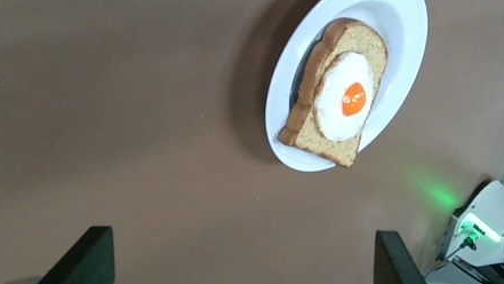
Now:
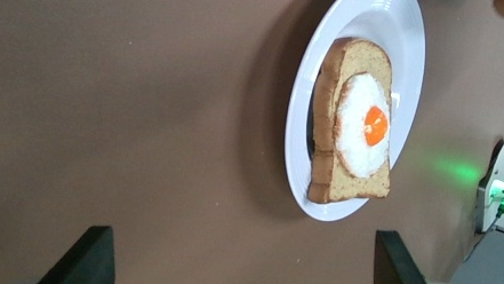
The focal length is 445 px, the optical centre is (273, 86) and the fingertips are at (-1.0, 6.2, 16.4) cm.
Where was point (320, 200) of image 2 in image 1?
[286, 142]
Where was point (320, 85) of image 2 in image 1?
[317, 49]
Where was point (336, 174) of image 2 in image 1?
[307, 126]
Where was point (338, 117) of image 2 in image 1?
[323, 79]
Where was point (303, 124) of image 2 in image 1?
[291, 74]
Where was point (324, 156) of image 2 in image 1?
[301, 108]
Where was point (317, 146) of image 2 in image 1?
[298, 99]
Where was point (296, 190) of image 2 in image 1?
[269, 128]
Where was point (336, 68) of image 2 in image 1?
[335, 39]
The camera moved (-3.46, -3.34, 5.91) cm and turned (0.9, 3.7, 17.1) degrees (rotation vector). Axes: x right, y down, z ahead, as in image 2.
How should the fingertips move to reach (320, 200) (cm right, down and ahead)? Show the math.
Same point in image 1: (286, 142)
Lens distortion: small
With the camera's turn undone = (286, 142) rotated by (-0.9, -3.7, -17.1) degrees = (275, 147)
Parallax in y = 147 - 200 = -53 px
Pixels from centre = 147 - 86 = 61 px
Depth = (focal length * move down - pixels from centre * move ahead) / parallax = (445 * (-3.34) - 61 * 5.91) / (-53) = (-1486.3 - 360.51) / (-53) = -1846.81 / (-53) = 34.8 cm
Right of the camera = (x - centre x) * depth / focal length = (320 - 273) * 34.8 / 445 = 3.7 cm
Down from the camera = (y - centre y) * depth / focal length = (200 - 86) * 34.8 / 445 = 8.9 cm
Offset = (right, down, depth) - fingertips = (3.7, 8.9, 34.8) - (-1.0, 6.2, 16.4) = (4.7, 2.7, 18.4) cm
Would the fingertips close on that exact spot? no
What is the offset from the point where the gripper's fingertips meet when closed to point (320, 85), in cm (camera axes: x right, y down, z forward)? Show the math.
Same point in image 1: (317, 49)
Lens distortion: small
With the camera's turn undone = (317, 49) rotated by (-0.9, -3.7, -17.1) degrees = (277, 49)
Parallax in x = 277 - 320 = -43 px
Pixels from centre = 277 - 273 = 4 px
Depth = (focal length * move right - pixels from centre * move ahead) / parallax = (445 * (-3.46) - 4 * 5.91) / (-43) = (-1539.7 - 23.64) / (-43) = -1563.34 / (-43) = 36.4 cm
Right of the camera = (x - centre x) * depth / focal length = (320 - 273) * 36.4 / 445 = 3.8 cm
Down from the camera = (y - centre y) * depth / focal length = (85 - 86) * 36.4 / 445 = -0.1 cm
Offset = (right, down, depth) - fingertips = (3.8, -0.1, 36.4) - (-1.0, 6.2, 16.4) = (4.8, -6.3, 20.0) cm
Would the fingertips close on that exact spot? no
